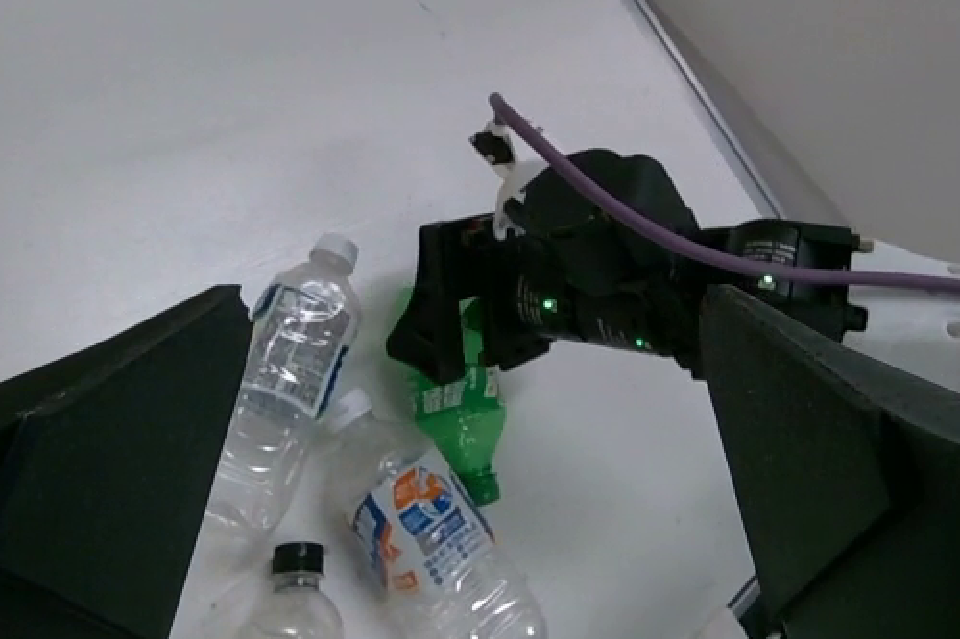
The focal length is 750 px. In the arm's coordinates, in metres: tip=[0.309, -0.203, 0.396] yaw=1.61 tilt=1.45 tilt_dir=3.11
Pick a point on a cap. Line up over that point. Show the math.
Cap: at (292, 557)
Going straight down, the gripper lands at: (203, 543)
Gap right in the picture ≈ 0.049 m
Gap up in the picture ≈ -0.008 m
Picture right, in the arm's axes = (cos(yaw), sin(yaw)) = (cos(1.61), sin(1.61)) = (-0.039, 0.999)
Picture up, in the arm's axes = (-sin(yaw), cos(yaw)) = (-0.999, -0.039)
Move = gap right · picture right + gap up · picture up = 0.049 · (-0.039, 0.999) + (-0.008) · (-0.999, -0.039) = (0.006, 0.049) m
Goal = tip + move = (0.309, -0.203) + (0.006, 0.049) = (0.315, -0.154) m
Distance to move = √(0.006² + 0.049²) = 0.049 m
Already lined up (within 0.02 m)? 0.049 ≥ 0.02, so no
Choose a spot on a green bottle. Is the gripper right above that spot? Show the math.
Green bottle: at (463, 413)
Going straight down, the gripper lands at: (203, 543)
Gap right in the picture ≈ 0.145 m
Gap up in the picture ≈ 0.083 m
Picture right, in the arm's axes = (cos(yaw), sin(yaw)) = (cos(1.61), sin(1.61)) = (-0.039, 0.999)
Picture up, in the arm's axes = (-sin(yaw), cos(yaw)) = (-0.999, -0.039)
Move = gap right · picture right + gap up · picture up = 0.145 · (-0.039, 0.999) + 0.083 · (-0.999, -0.039) = (-0.089, 0.142) m
Goal = tip + move = (0.309, -0.203) + (-0.089, 0.142) = (0.220, -0.061) m
Distance to move = √((-0.089)² + 0.142²) = 0.168 m
Lined up (within 0.02 m)? 0.168 ≥ 0.02, so no
